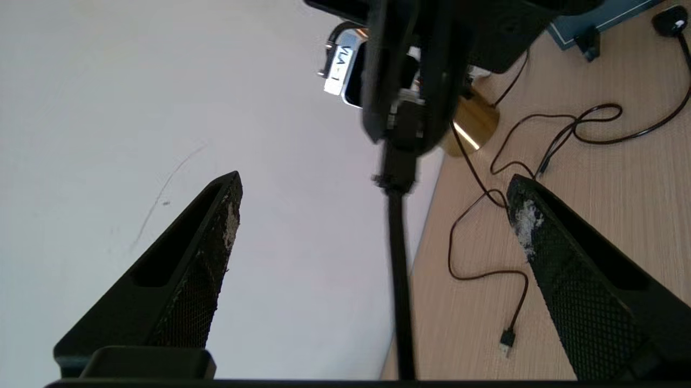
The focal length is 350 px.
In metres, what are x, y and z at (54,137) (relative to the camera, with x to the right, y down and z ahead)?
(-0.321, -0.069, 0.380)

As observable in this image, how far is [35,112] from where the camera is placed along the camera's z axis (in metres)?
0.376

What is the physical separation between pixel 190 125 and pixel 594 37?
0.604 m

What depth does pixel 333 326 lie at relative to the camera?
1.636 feet

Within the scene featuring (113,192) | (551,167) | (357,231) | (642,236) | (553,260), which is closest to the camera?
(553,260)

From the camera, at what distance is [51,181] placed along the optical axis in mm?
371

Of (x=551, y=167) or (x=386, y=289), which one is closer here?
(x=551, y=167)

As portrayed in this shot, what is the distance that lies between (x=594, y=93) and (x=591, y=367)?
1.778ft

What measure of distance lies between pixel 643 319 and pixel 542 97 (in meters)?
0.603

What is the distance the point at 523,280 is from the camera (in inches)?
16.55

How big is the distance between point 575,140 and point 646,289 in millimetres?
483

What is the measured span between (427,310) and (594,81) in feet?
1.352

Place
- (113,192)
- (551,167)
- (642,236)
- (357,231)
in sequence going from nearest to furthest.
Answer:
(642,236) → (113,192) → (551,167) → (357,231)

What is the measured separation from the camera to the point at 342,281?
1.714 ft

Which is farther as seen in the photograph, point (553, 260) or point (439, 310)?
point (439, 310)

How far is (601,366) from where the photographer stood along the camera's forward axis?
0.073 meters

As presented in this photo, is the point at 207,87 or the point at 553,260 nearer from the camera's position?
the point at 553,260

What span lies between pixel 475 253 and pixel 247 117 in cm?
38.2

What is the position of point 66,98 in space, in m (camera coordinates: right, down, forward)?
(-0.318, -0.116, 0.394)

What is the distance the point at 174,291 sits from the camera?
7.1 centimetres

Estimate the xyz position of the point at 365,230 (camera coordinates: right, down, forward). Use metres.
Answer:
(0.031, 0.050, 0.566)

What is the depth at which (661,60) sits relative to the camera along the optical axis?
1.434ft

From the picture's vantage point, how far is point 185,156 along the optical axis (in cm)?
44.9
